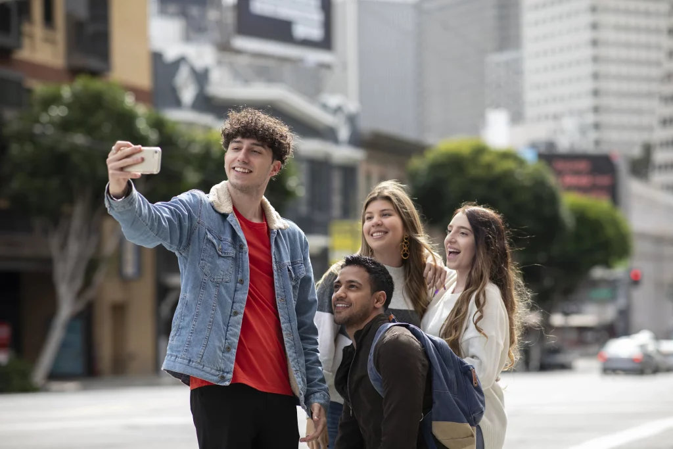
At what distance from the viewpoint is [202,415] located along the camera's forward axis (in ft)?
14.0

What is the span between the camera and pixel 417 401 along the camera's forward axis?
4188 millimetres

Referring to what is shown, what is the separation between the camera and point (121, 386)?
3030 cm

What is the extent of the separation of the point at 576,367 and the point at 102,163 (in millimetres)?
35746

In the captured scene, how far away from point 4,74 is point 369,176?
22.8 m

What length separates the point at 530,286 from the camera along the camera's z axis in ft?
178

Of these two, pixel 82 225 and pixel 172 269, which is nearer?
pixel 82 225

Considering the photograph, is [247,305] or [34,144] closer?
[247,305]

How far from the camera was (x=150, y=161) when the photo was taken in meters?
3.93

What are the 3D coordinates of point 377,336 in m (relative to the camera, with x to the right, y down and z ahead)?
(0.16, 0.45, 4.35)

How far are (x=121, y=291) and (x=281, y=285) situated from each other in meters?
31.9

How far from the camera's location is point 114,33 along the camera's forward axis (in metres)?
35.6

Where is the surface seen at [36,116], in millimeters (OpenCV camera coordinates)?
(-7886, -2833, 28531)

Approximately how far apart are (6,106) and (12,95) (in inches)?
16.9

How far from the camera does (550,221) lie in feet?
167

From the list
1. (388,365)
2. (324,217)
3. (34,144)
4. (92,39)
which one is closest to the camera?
(388,365)

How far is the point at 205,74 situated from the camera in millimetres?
39750

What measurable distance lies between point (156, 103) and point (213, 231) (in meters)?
33.7

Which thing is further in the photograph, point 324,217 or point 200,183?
point 324,217

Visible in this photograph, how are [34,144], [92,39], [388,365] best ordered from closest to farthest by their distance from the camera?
[388,365] → [34,144] → [92,39]

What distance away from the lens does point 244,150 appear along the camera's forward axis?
447 centimetres

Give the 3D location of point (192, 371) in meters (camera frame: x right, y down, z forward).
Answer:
(-0.56, 0.57, 4.19)

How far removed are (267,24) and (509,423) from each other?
35086 mm
